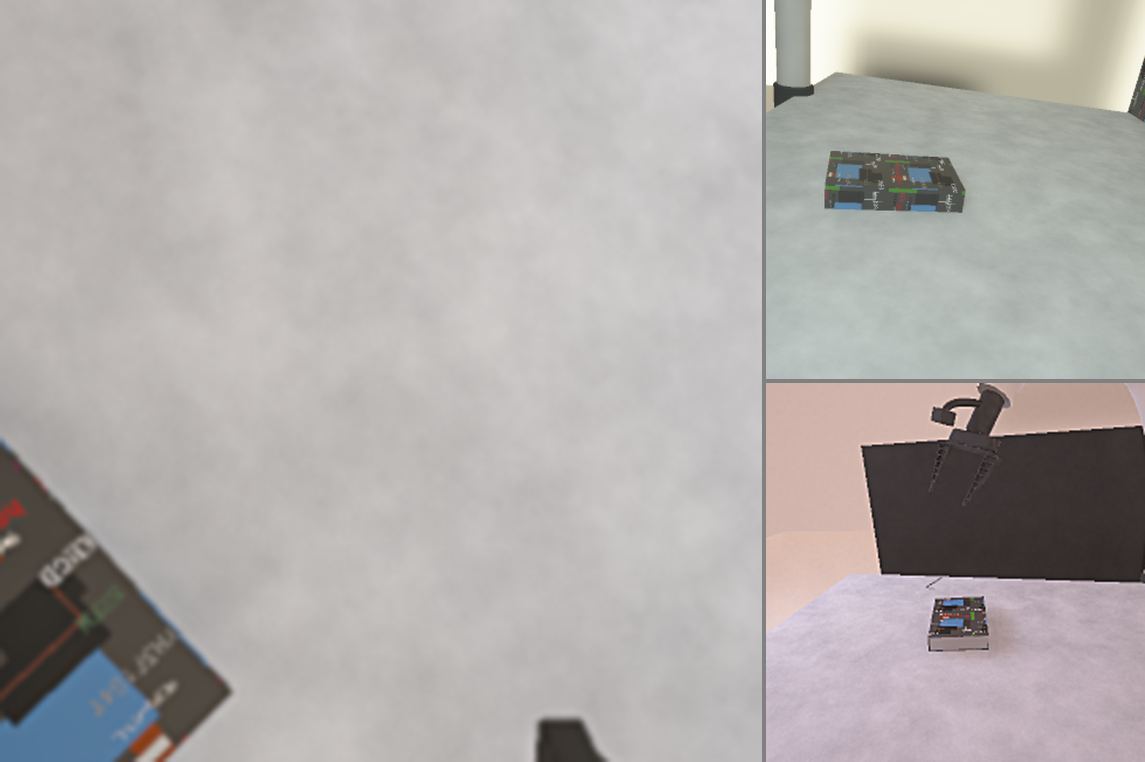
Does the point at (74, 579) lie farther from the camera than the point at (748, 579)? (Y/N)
N.
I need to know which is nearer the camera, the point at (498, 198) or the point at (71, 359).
point at (71, 359)
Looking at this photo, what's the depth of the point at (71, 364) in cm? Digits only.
40.7
